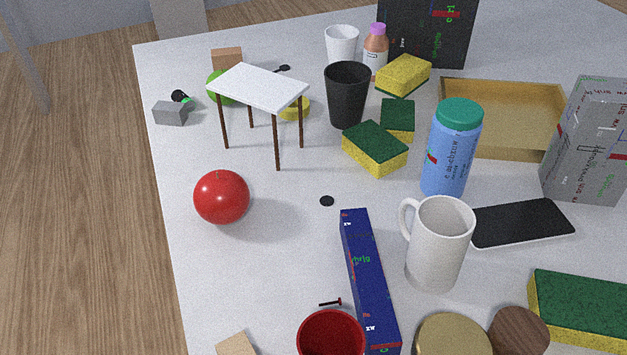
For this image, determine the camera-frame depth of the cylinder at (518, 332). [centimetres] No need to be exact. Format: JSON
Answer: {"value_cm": 49}
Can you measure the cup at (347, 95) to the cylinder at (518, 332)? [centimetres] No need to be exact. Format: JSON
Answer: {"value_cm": 44}
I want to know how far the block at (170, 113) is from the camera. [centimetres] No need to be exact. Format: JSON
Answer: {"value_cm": 82}
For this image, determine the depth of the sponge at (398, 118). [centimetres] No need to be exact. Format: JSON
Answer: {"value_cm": 80}
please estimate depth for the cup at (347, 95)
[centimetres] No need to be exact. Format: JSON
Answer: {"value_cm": 77}
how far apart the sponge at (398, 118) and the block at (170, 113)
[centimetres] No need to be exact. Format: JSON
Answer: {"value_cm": 40}
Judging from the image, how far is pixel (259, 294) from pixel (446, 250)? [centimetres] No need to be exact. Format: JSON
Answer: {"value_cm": 24}
